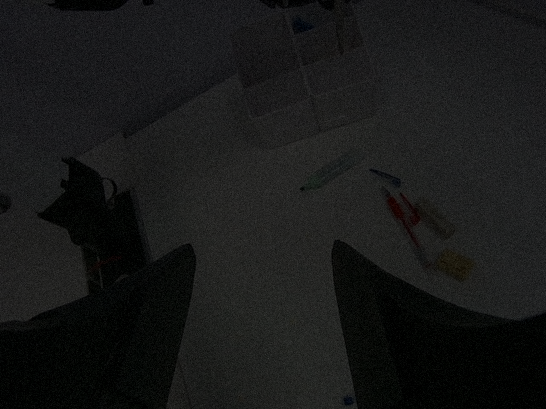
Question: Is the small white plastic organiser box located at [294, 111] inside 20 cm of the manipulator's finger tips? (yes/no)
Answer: no

